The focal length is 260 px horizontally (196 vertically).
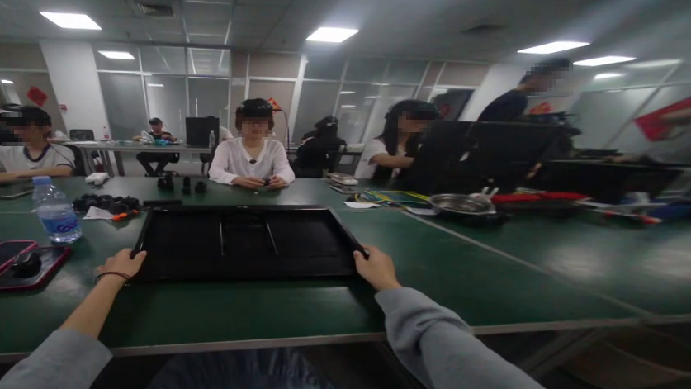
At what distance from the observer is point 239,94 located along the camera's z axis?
5.674m

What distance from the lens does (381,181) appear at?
83.90 inches

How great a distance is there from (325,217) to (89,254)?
0.601 meters

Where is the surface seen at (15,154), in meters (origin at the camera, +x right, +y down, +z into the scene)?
(-1.983, -0.428, 1.041)

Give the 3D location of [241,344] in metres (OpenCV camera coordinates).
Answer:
(-0.109, 0.238, 0.259)

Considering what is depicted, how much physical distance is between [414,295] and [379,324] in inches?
3.13

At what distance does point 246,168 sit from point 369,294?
4.230 feet

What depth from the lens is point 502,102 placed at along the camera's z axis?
3208mm

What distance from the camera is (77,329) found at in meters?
0.169

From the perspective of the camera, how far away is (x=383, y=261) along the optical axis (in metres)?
0.517

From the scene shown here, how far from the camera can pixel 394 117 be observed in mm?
1971

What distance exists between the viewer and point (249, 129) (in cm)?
131.9

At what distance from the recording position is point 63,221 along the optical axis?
15.54 inches

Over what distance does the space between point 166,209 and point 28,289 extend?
0.350 meters

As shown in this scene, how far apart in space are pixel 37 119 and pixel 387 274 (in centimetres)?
213.3

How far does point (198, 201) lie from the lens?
3.309 ft

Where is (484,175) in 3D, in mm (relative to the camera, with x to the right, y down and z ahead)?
(582, -88, 1611)
